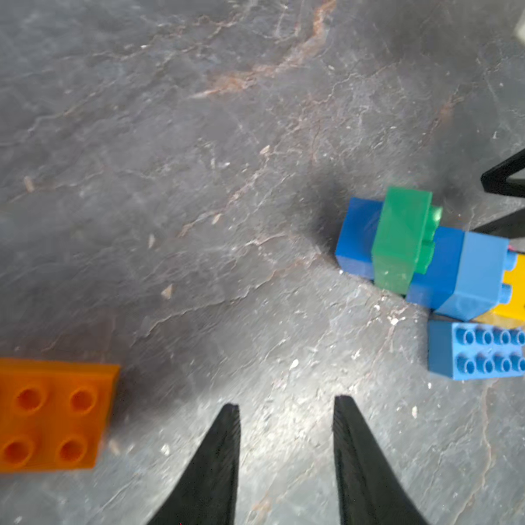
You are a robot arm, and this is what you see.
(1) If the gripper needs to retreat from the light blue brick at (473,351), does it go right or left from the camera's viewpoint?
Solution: left
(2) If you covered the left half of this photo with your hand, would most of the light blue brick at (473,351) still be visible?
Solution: yes
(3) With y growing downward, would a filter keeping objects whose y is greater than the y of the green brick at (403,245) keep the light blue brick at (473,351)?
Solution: yes
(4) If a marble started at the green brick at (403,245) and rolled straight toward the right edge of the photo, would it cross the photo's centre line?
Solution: no
